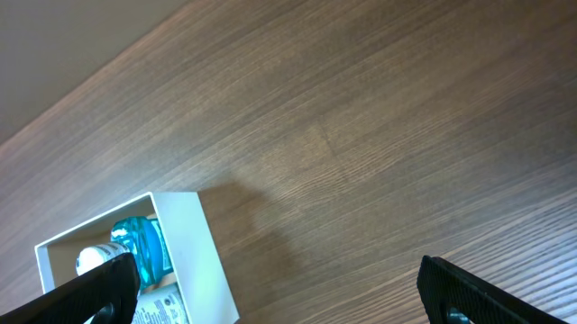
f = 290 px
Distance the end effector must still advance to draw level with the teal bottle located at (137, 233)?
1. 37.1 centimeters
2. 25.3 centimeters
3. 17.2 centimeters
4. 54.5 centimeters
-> 3
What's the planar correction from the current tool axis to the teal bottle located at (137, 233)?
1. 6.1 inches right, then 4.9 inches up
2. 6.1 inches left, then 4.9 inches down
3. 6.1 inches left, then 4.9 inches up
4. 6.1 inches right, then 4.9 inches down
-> 2
